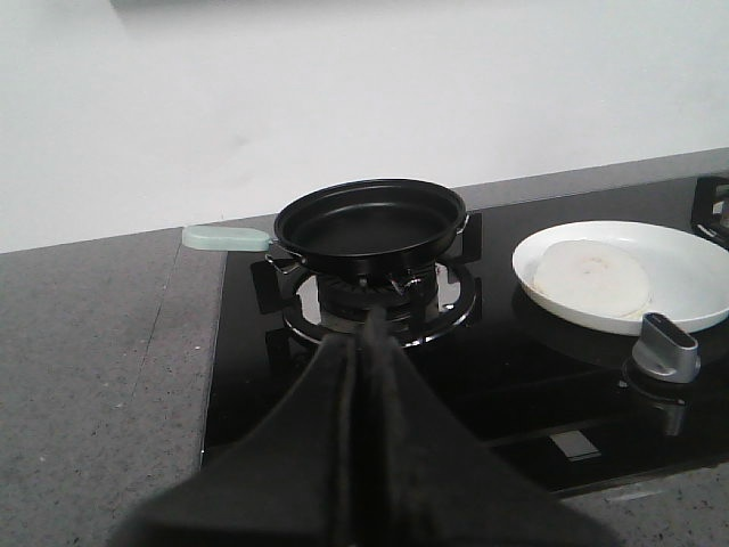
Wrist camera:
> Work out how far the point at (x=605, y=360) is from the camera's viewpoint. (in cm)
41.0 centimetres
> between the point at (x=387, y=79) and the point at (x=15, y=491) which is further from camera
the point at (x=387, y=79)
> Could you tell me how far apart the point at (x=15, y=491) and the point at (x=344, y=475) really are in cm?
37.3 centimetres
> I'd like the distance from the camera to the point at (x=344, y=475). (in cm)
7.6 centimetres
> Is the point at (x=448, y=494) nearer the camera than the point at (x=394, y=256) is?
yes
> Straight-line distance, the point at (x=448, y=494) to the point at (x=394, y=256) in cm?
34.9 centimetres
